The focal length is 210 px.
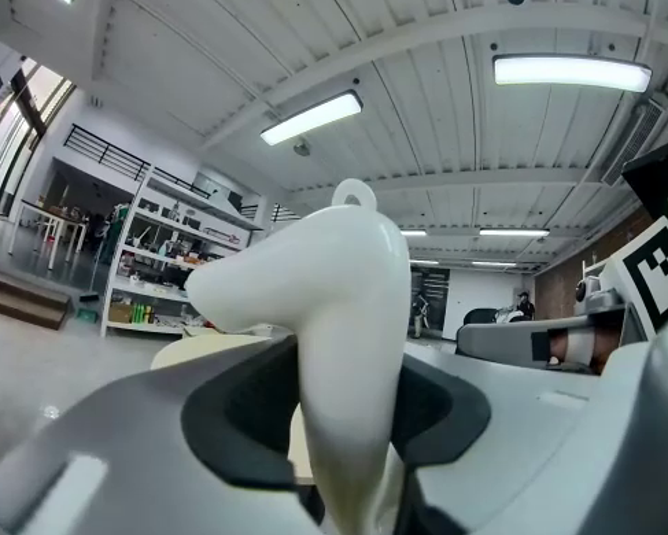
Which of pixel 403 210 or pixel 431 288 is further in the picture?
pixel 431 288

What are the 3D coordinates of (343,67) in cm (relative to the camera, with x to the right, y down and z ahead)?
(8.1, -146.3, 110.6)

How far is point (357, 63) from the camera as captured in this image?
1054 millimetres

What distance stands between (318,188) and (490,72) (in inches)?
120.58

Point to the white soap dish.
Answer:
[334, 290]

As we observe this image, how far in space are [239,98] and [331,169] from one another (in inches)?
64.35

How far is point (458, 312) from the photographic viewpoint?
5.824 meters

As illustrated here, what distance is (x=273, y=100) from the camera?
1.522 m

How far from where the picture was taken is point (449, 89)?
4.078ft

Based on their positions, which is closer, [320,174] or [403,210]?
[320,174]

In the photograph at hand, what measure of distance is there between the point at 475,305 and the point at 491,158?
5037 mm

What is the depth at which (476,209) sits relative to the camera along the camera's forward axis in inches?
123.72

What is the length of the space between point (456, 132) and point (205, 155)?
3.414m

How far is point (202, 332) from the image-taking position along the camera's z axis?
226.8 centimetres

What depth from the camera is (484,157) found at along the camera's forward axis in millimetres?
1912

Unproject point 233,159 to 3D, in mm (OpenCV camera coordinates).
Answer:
(-1680, -1759, 2927)

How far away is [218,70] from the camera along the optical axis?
131.7cm
